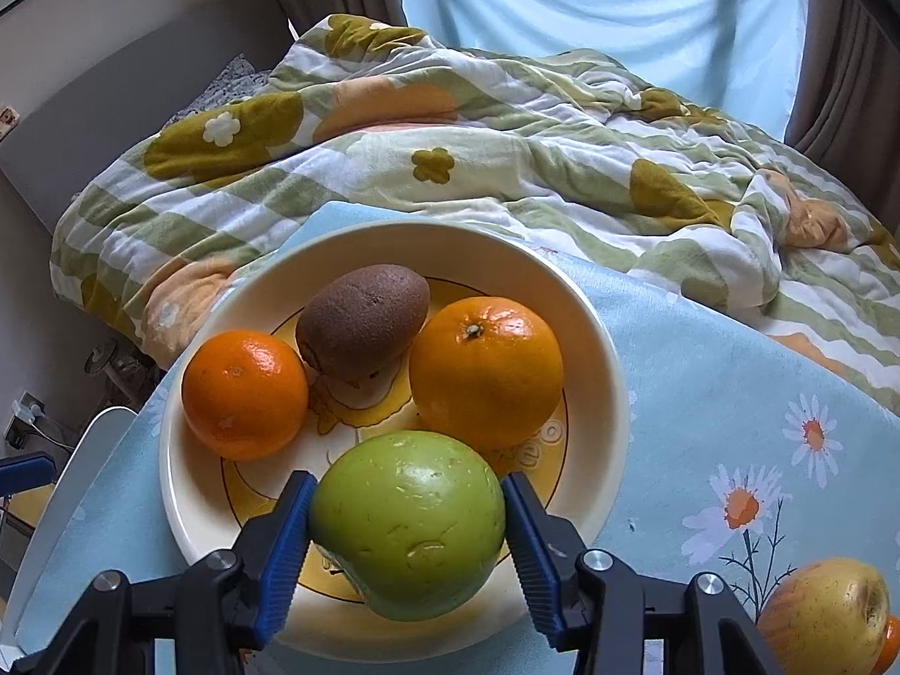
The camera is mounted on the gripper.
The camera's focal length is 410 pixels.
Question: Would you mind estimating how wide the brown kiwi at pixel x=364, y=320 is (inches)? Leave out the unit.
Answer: 1.8

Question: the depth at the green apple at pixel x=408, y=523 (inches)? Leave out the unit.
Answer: 3.5

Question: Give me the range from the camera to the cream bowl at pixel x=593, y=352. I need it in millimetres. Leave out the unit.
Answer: 149

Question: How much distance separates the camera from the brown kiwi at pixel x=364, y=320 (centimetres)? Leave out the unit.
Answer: 16.6

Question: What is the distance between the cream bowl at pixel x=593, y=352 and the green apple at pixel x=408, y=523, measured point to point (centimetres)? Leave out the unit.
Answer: 10.5

